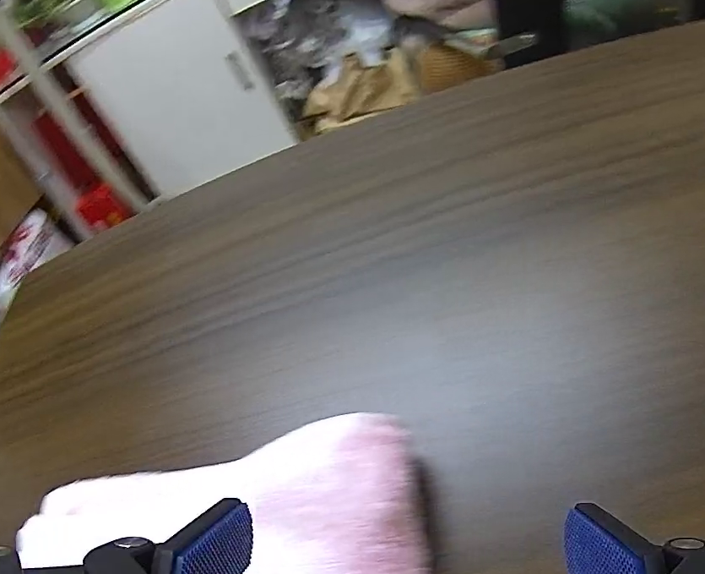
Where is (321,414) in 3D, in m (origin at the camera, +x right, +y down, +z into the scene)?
(-0.017, 0.067, 0.329)

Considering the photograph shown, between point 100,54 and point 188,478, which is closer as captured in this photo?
point 188,478

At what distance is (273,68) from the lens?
5.026 feet

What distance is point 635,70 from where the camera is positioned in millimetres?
444

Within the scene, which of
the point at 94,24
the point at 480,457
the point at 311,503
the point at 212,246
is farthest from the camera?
the point at 94,24

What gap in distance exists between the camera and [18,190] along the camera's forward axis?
1.620 metres

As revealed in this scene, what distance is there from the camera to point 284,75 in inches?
60.99

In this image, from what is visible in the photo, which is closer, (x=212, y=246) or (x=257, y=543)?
(x=257, y=543)

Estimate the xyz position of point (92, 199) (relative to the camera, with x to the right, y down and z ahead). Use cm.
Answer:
(-71.9, -25.4, 164.0)

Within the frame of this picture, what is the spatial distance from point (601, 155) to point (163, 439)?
0.329 meters

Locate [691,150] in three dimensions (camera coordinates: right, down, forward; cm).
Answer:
(21.3, -9.2, 35.7)

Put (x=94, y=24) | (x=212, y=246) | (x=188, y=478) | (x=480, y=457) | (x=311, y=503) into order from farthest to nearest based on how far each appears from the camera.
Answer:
(x=94, y=24), (x=212, y=246), (x=188, y=478), (x=480, y=457), (x=311, y=503)

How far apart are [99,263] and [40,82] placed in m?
0.940

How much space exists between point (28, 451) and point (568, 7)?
0.802 m

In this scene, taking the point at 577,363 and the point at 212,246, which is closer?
the point at 577,363

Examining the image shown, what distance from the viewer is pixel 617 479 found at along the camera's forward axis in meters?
0.237

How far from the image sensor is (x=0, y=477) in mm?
411

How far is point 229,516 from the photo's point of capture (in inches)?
4.53

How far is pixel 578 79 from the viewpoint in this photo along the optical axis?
46.1cm

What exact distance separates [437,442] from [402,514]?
0.060 m

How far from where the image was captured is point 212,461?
33.6 cm

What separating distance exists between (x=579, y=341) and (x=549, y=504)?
87mm

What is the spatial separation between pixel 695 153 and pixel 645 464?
0.221 metres
